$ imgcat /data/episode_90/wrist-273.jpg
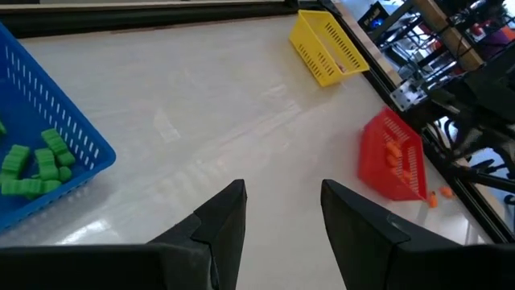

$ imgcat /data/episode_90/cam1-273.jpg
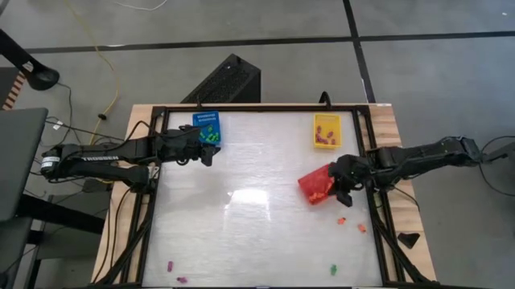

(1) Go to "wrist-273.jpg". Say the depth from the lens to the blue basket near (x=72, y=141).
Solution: 22 cm
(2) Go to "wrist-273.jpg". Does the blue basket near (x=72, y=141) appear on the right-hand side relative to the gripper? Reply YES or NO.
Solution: NO
